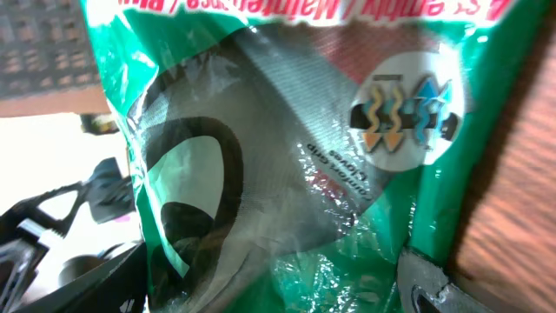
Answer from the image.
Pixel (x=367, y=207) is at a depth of 3.3 inches.
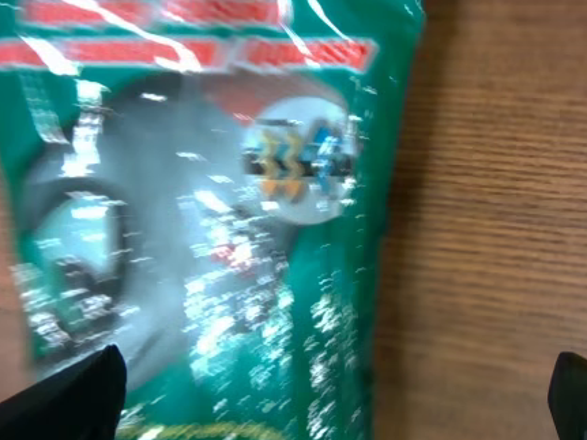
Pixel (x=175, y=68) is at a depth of 4.5 inches.
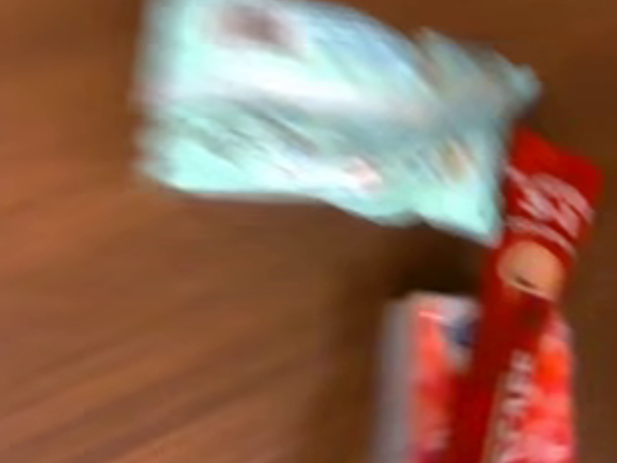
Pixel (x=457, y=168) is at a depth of 9.5 inches.
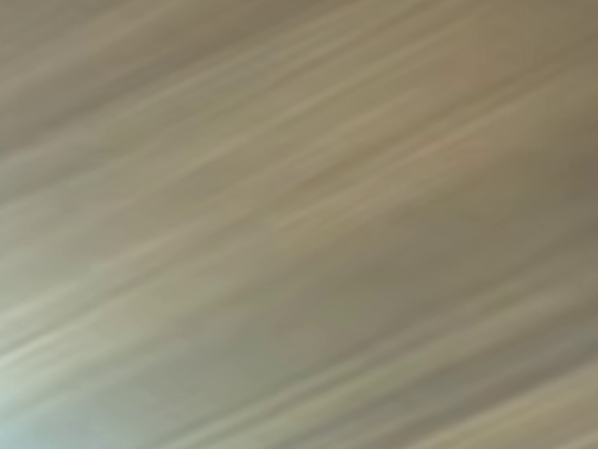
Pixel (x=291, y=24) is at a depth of 11.0 inches.
